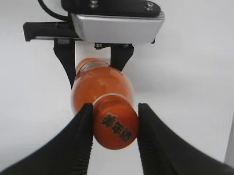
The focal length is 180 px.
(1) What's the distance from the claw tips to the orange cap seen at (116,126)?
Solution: 17 mm
